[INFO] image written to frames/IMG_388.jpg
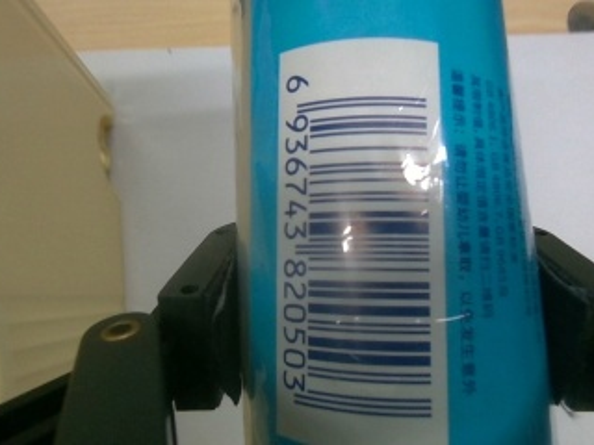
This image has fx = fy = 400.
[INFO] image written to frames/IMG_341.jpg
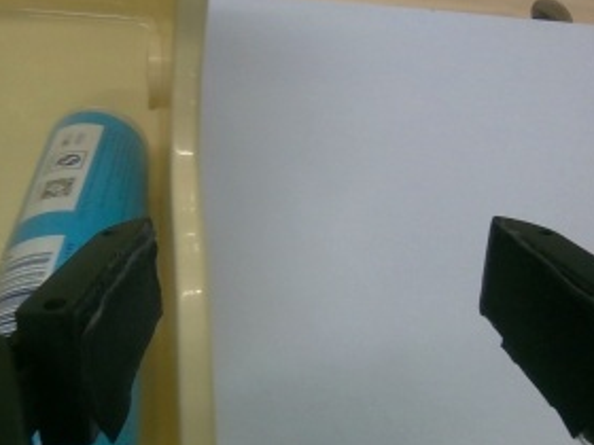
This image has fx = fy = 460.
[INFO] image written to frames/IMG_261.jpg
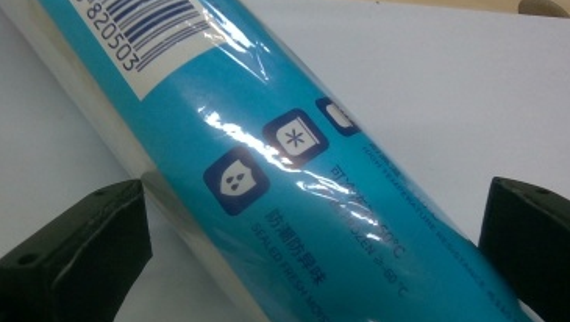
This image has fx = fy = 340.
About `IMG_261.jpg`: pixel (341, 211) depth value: 7.4 cm
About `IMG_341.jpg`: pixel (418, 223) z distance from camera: 35.4 cm
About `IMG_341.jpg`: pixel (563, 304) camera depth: 7.8 cm
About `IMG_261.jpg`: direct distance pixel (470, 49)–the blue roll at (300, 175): 15.7 cm
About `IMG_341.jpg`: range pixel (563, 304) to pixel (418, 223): 28.1 cm
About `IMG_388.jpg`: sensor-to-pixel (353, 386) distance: 6.1 cm
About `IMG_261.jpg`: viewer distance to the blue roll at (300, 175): 7.5 cm
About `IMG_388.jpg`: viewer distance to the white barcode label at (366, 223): 6.2 cm
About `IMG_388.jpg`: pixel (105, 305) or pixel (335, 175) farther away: Pixel (105, 305)
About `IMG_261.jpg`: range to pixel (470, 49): 18.3 cm
